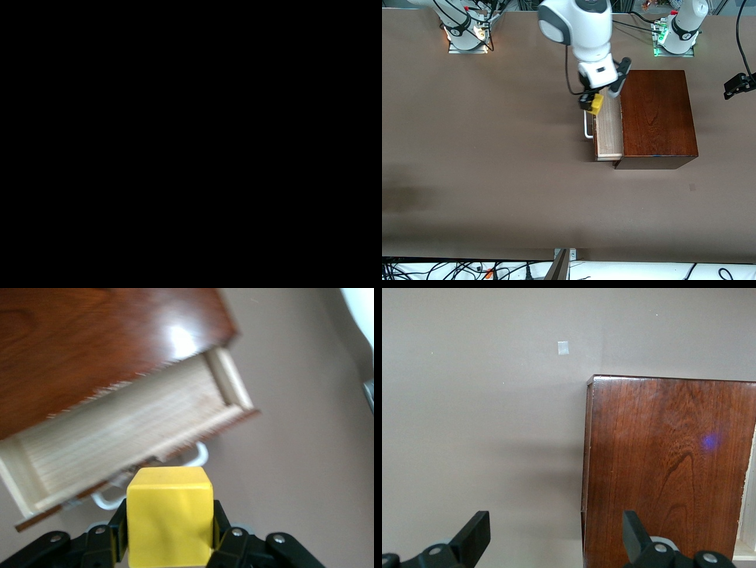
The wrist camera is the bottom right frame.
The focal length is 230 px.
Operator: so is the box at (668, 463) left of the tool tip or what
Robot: no
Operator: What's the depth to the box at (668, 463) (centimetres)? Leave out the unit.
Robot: 36.0
